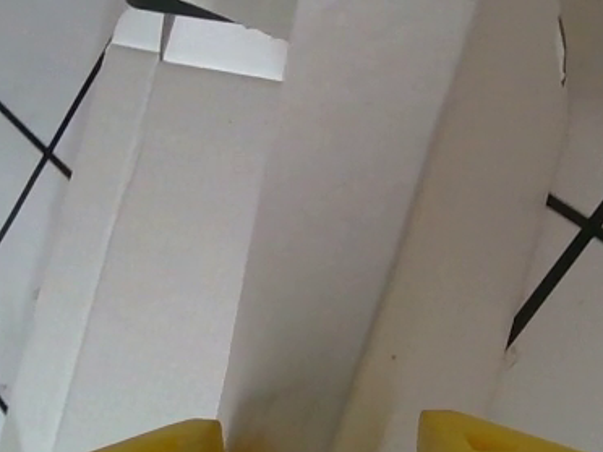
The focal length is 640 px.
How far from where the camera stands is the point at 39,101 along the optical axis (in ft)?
0.951

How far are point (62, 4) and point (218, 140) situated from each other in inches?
4.46

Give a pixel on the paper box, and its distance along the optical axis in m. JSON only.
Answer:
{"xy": [339, 140], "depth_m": 0.084}

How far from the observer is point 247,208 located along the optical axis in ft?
0.771

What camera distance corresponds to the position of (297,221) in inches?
3.36

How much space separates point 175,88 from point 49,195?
78mm

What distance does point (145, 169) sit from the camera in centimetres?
25.8

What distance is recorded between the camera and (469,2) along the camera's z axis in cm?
7.7

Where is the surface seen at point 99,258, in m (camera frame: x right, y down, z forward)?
(-0.083, 0.013, 0.265)

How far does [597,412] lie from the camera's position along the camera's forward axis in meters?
0.178

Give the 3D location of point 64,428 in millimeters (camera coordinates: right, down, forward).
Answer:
(-98, 83, 264)

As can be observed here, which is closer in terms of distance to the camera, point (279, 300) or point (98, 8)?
point (279, 300)

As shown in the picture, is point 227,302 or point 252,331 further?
point 227,302

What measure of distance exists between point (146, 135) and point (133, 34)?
45 millimetres

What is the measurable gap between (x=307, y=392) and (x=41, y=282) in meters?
0.226

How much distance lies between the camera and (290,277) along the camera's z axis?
85 mm

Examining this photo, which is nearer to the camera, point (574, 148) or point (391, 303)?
point (391, 303)

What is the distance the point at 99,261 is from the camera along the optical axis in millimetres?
264
